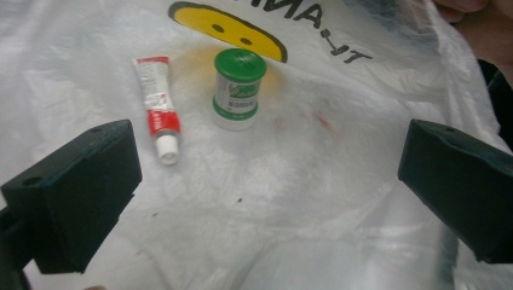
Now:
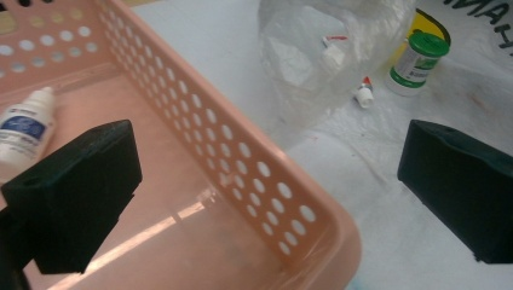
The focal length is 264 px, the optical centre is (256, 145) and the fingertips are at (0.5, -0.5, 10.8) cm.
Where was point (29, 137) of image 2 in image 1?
out of view
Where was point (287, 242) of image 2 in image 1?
out of view
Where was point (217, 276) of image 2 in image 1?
out of view
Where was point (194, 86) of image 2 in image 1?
out of view
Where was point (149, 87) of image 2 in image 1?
out of view
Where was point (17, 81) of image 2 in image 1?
out of view
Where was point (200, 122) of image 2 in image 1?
out of view
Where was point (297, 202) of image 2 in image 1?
out of view
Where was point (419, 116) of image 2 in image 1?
[250, 158]
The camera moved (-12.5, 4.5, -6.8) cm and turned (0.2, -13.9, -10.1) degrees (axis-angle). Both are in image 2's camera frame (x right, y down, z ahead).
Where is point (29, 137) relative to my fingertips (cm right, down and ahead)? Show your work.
Same point in image 1: out of view, so can't triangulate
Depth ~ 17.9 cm
Right of the camera ~ -15.7 cm
Down from the camera ~ -0.6 cm
Offset = (right, down, depth) - fingertips = (-15.7, -0.6, 17.9) - (0.5, -0.5, 10.8) = (-16.2, -0.1, 7.1) cm
Between the fingers? no
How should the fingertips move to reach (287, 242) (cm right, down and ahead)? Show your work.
Same point in image 1: out of view, so can't triangulate
Depth ~ 14.8 cm
Right of the camera = (x - centre x) * depth / focal length = (287 - 256) * 14.8 / 264 = 1.7 cm
Down from the camera = (y - centre y) * depth / focal length = (242 - 145) * 14.8 / 264 = 5.4 cm
Offset = (right, down, depth) - fingertips = (1.7, 5.4, 14.8) - (0.5, -0.5, 10.8) = (1.2, 5.9, 4.0) cm
Between the fingers? no
